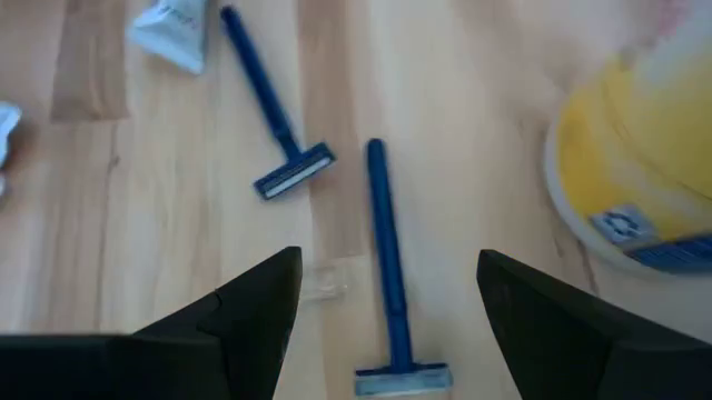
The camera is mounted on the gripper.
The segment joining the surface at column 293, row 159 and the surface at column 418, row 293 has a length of 8.6 centimetres.
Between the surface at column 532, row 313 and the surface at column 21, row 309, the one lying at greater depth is the surface at column 21, row 309.
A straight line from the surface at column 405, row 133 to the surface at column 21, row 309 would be 19.7 centimetres long.
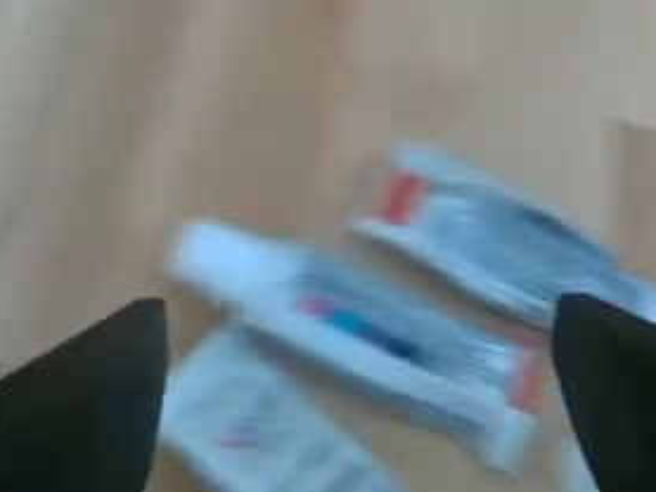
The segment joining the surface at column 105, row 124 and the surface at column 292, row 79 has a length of 5.3 centimetres.
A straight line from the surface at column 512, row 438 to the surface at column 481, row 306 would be 3.5 centimetres long.
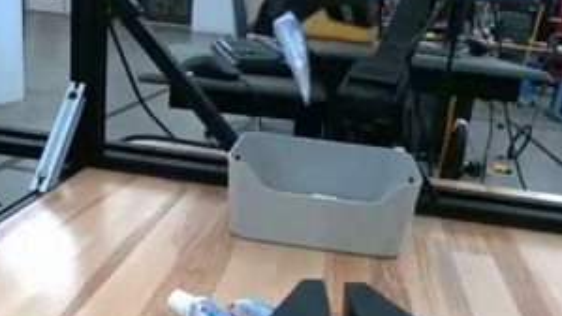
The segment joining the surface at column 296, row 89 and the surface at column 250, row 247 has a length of 59.1 centimetres.
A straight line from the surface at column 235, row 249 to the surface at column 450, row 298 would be 20.7 centimetres long.
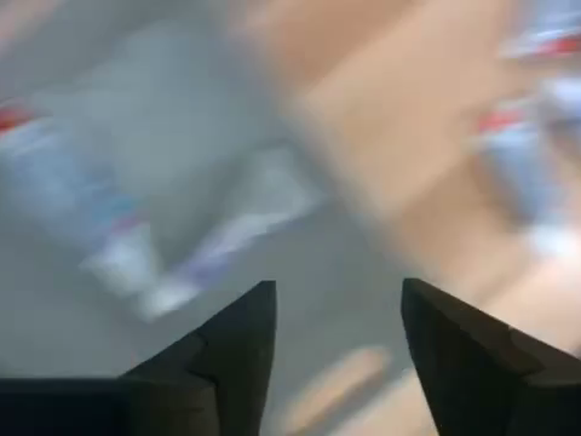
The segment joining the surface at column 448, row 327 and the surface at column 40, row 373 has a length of 22.3 centimetres.
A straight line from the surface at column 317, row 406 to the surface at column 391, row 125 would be 19.0 centimetres long.
